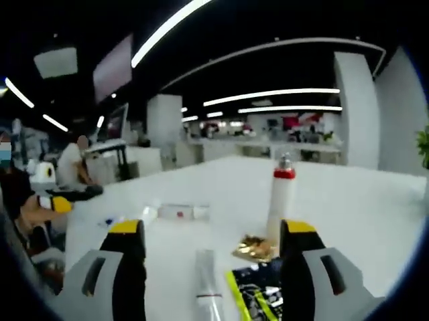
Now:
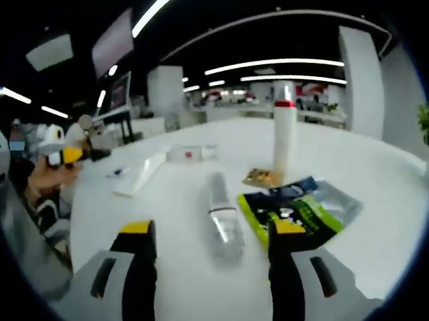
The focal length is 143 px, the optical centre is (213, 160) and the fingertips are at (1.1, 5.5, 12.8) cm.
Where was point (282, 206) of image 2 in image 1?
[269, 284]
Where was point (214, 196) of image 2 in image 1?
[201, 281]
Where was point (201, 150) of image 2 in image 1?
[193, 208]
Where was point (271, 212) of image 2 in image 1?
[258, 293]
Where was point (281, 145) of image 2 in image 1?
[276, 213]
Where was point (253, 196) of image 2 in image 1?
[242, 273]
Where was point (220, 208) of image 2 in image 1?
[207, 295]
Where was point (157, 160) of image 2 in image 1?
[148, 215]
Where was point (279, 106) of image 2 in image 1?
[276, 176]
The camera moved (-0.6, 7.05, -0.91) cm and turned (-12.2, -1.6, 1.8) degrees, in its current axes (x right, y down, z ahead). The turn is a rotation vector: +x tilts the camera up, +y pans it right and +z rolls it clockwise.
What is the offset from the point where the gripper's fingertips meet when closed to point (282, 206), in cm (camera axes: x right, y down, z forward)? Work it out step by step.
In image 1: (269, 284)
Lens distortion: too large to triangulate
Depth ≈ 15.8 cm
Right of the camera ≈ 8.7 cm
Down from the camera ≈ 5.8 cm
Offset = (right, down, depth) - fingertips = (8.7, 5.8, 15.8) - (1.1, 5.5, 12.8) = (7.6, 0.3, 3.0) cm
Between the fingers? no
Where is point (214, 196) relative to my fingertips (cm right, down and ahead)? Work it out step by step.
In image 1: (201, 281)
Lens distortion: too large to triangulate
Depth ≈ 15.5 cm
Right of the camera ≈ 0.1 cm
Down from the camera ≈ 4.1 cm
Offset = (right, down, depth) - fingertips = (0.1, 4.1, 15.5) - (1.1, 5.5, 12.8) = (-1.0, -1.4, 2.7) cm
Between the fingers? no
